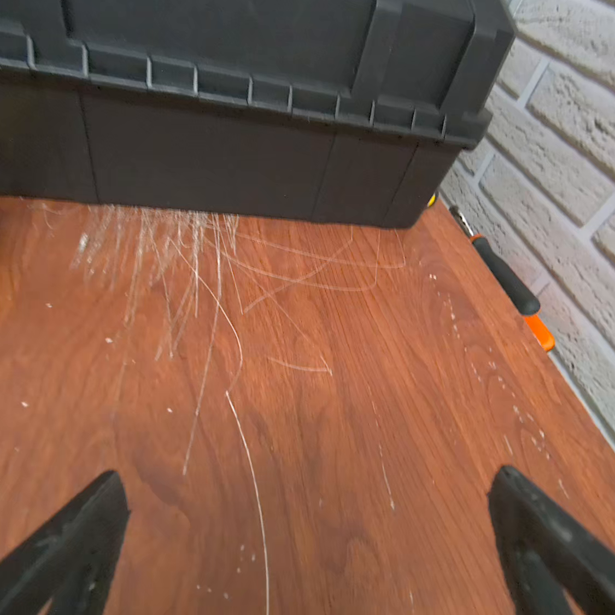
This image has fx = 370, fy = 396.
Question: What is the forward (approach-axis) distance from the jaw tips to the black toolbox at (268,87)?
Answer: 19 centimetres

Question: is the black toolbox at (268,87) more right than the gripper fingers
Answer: no

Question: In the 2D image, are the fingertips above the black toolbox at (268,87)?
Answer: no

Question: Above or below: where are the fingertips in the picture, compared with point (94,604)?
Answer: above

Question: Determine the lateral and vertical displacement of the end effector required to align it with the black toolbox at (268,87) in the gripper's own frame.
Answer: 3 centimetres left and 9 centimetres up

